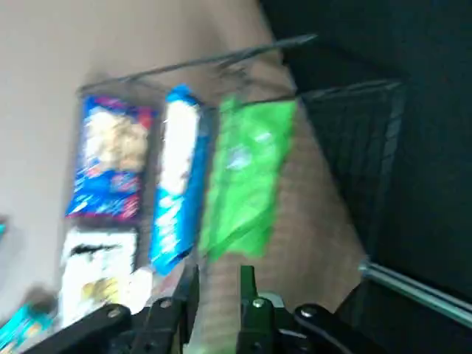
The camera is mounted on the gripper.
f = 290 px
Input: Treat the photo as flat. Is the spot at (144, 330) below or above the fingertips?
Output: below
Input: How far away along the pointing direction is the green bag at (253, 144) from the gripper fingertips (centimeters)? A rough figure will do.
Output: 5
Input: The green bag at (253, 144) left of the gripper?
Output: no
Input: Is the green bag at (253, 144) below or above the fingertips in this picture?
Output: above
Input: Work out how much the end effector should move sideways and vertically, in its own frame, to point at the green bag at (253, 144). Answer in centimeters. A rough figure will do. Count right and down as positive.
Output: 2, -7
